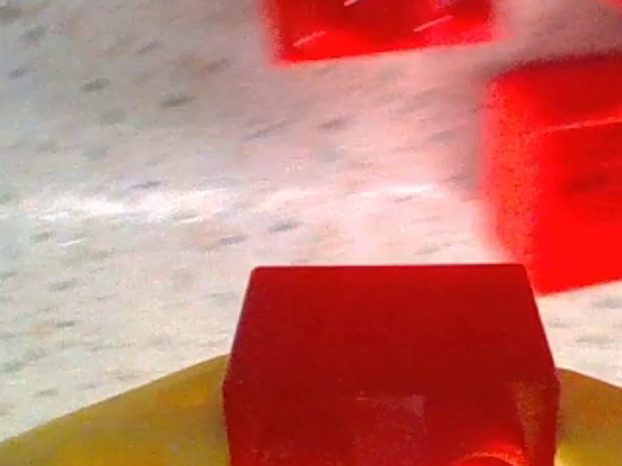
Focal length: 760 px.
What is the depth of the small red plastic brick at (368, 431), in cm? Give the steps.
Physical size: about 3.1 cm
Edges: (228, 431), (554, 431)
Apparent size = 554 - 228 = 326 px
Distance from the camera = focal length * physical size / apparent size = 760 * 3.1 / 326 = 7.2 cm
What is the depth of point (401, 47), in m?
0.098
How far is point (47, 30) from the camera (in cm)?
10.7
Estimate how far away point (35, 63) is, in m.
0.108
